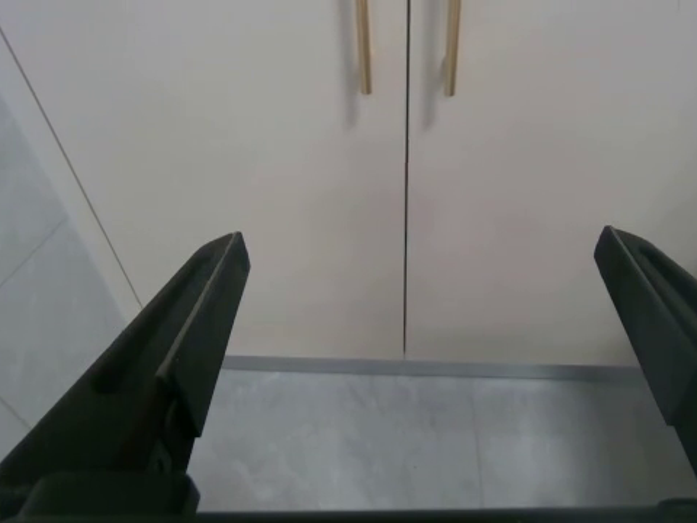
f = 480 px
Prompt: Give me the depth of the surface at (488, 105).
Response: 47.0 centimetres

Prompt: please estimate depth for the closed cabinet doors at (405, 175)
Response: 53.8 centimetres

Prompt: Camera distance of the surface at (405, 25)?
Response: 43.0 centimetres

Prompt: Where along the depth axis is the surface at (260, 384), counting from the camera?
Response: 93.1 centimetres

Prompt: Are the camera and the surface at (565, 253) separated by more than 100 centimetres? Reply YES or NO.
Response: NO

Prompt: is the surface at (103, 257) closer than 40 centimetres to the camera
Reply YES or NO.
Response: NO

